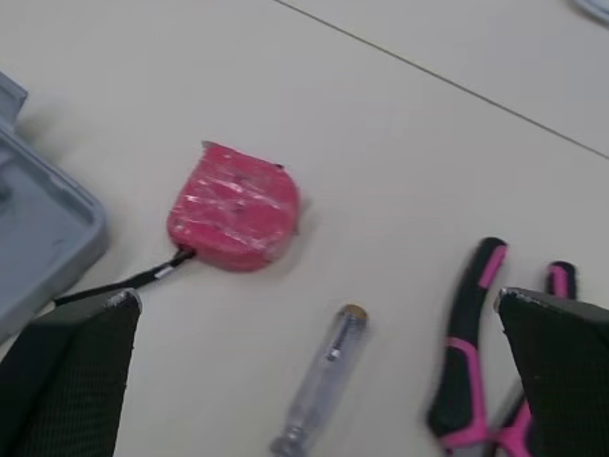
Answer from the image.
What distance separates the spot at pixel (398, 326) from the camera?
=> 23.8 centimetres
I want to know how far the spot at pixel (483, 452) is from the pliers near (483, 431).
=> 0.7 centimetres
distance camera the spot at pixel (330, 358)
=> 22.1 centimetres
